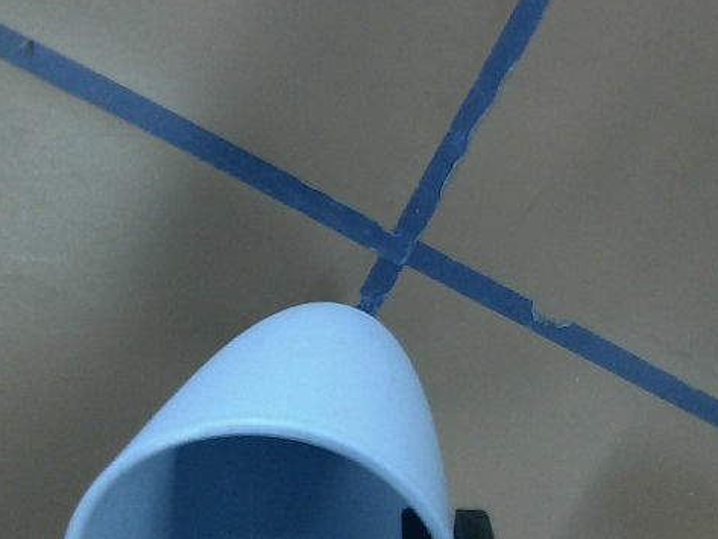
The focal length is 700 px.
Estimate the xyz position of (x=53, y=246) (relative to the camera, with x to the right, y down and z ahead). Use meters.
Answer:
(-0.105, -0.008, 0.248)

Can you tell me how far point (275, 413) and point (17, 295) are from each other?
0.16m

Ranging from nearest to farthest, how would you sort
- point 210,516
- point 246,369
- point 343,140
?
point 246,369, point 210,516, point 343,140

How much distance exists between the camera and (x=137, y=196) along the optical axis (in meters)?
0.25

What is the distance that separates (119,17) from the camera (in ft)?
0.77

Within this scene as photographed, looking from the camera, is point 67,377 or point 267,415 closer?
point 267,415

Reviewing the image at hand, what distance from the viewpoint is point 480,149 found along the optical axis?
0.805ft

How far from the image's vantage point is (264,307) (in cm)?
25.4

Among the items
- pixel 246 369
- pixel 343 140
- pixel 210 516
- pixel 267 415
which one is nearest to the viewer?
pixel 267 415

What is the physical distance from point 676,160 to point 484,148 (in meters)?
0.07

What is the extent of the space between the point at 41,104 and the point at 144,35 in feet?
0.14

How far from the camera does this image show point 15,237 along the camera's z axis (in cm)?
24.7

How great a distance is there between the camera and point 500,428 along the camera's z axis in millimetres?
265

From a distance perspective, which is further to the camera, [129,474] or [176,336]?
[176,336]

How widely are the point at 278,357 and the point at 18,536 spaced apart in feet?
0.59

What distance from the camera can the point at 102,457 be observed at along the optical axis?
0.865ft

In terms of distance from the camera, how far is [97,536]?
0.15 metres

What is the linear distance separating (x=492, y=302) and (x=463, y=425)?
4.9 centimetres

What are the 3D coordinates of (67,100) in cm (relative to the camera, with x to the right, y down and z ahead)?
(-9.6, -5.6, 23.9)

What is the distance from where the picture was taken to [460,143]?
0.24 m

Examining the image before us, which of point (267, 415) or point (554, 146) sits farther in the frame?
point (554, 146)

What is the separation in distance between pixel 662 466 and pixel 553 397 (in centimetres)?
5.5

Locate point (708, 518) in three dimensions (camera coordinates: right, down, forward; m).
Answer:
(0.142, 0.101, 0.275)
